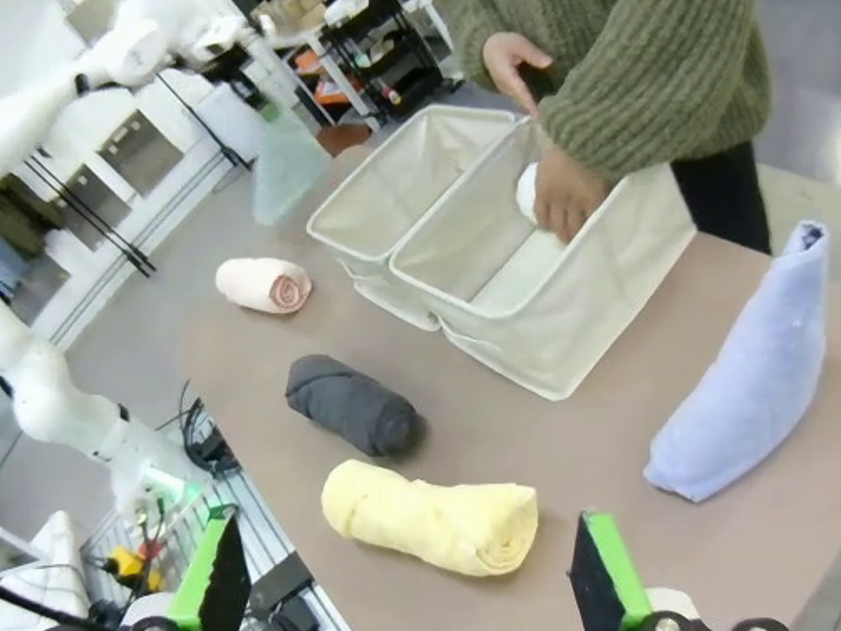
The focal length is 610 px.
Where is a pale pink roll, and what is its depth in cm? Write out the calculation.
Position in the image: (263, 283)
Edges: (259, 311), (267, 258)
Size in pixels = √((267 − 259)² + (311 − 258)²) = 54 px
Actual size ≈ 9.0 cm
Distance = focal length × actual size ÷ size in pixels = 610 × 9.0 ÷ 54 = 101.7 cm
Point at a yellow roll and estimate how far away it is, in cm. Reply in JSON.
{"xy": [474, 529], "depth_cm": 50.0}
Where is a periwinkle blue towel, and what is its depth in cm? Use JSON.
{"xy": [754, 395], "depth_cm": 41.6}
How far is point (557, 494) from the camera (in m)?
0.57
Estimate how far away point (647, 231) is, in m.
0.59
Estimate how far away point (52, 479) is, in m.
3.19
